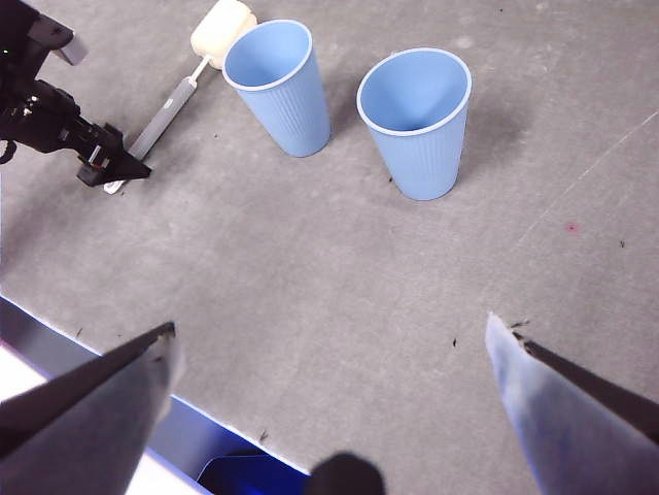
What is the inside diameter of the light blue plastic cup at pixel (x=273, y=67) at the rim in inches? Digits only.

2.8

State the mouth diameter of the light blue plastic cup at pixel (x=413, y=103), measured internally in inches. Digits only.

2.9

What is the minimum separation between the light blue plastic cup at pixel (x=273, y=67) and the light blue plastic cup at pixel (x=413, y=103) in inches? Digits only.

2.3

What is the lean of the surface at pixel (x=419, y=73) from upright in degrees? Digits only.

7

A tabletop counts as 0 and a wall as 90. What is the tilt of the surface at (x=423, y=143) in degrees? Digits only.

82

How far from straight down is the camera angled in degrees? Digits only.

31

